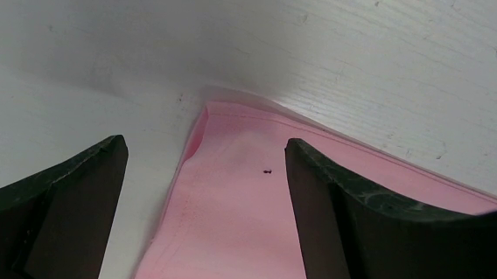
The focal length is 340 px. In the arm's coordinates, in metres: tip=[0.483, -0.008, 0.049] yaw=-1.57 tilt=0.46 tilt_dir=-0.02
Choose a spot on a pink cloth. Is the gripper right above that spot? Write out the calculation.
Pink cloth: at (224, 252)
Going straight down, the gripper lands at: (205, 117)
Gap right in the image ≈ 0.011 m
Gap up in the image ≈ -0.099 m
Image right, in the arm's axes = (cos(yaw), sin(yaw)) = (cos(-1.57), sin(-1.57)) = (0.001, -1.000)
Image up, in the arm's axes = (-sin(yaw), cos(yaw)) = (1.000, 0.001)
Move = gap right * image right + gap up * image up = 0.011 * (0.001, -1.000) + (-0.099) * (1.000, 0.001) = (-0.099, -0.011) m
New position = tip + move = (0.483, -0.008) + (-0.099, -0.011) = (0.384, -0.019) m
Distance to move = sqrt((-0.099)^2 + (-0.011)^2) = 0.100 m
Lined up (within 0.02 m)? 0.100 >= 0.02, so no
